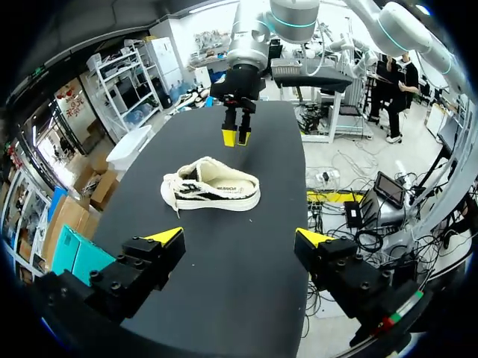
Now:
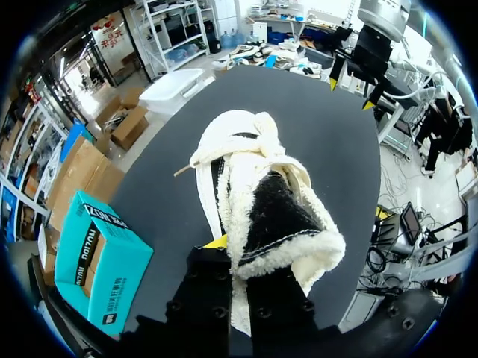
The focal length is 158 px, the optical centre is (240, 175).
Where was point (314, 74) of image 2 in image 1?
hidden
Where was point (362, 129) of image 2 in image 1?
[278, 124]
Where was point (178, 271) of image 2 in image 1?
hidden
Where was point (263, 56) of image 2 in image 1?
[202, 99]
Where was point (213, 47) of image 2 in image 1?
[164, 102]
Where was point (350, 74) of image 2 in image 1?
[280, 86]
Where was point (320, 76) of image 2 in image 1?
hidden
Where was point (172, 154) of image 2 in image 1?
[129, 193]
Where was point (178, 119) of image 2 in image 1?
[132, 168]
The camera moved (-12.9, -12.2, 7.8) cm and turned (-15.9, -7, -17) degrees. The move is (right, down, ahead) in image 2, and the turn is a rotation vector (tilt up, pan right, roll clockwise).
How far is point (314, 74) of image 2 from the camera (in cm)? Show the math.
Match in image 1: hidden, so can't triangulate
Estimated depth ≈ 93.0 cm
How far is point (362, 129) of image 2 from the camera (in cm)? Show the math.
Match in image 1: (278, 124)
Lens distortion: too large to triangulate
Estimated depth ≈ 39.2 cm
